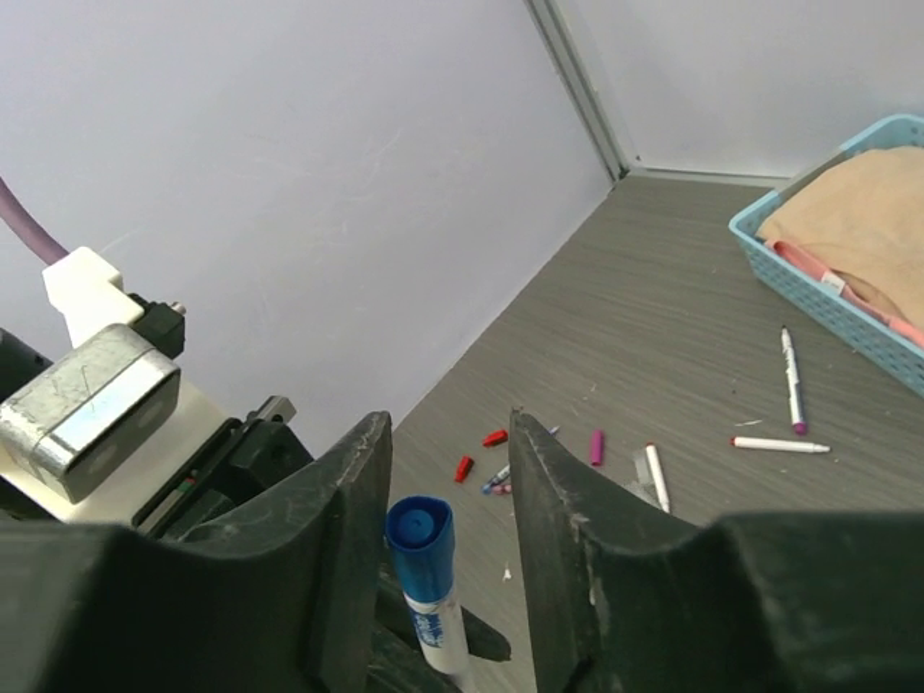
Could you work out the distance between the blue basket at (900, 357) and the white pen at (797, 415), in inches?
3.8
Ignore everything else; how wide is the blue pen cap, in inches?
0.6
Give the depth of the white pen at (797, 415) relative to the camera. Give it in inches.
20.9
